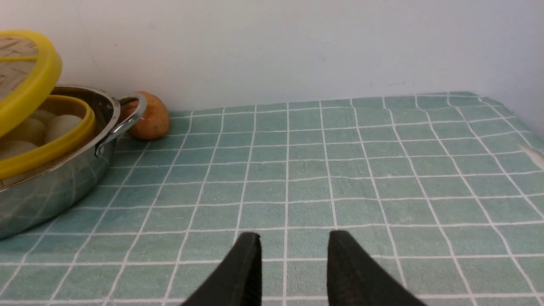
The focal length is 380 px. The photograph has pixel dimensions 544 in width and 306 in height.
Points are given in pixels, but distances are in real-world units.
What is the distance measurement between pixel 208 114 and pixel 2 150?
27.7cm

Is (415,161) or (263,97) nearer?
(415,161)

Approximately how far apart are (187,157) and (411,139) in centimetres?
28.6

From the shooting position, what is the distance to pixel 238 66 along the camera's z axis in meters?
0.562

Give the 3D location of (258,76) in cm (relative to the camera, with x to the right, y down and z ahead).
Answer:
(-3.3, -12.3, 57.1)

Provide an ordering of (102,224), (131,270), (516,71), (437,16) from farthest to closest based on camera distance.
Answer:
(516,71) → (437,16) → (102,224) → (131,270)

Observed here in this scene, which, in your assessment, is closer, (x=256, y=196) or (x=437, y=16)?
(x=256, y=196)

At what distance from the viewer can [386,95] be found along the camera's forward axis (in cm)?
58.7

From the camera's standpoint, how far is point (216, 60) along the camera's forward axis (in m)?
0.557

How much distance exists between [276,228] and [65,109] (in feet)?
1.012

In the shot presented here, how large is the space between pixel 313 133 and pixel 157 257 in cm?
26.3

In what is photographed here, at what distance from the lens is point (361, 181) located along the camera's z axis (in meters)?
0.422

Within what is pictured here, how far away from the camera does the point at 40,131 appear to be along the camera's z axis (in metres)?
0.417

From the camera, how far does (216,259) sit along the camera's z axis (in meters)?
0.340

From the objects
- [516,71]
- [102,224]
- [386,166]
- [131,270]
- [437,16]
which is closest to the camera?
[131,270]

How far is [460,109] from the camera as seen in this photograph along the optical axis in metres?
0.547

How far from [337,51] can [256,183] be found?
0.785 feet

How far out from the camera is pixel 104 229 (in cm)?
38.5

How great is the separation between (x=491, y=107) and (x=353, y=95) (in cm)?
19.1

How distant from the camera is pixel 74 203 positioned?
417 millimetres

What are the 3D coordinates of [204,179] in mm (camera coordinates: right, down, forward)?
(-88, 23, 447)

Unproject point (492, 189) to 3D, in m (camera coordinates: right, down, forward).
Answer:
(0.215, 0.030, 0.393)

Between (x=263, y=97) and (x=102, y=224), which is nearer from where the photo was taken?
(x=102, y=224)
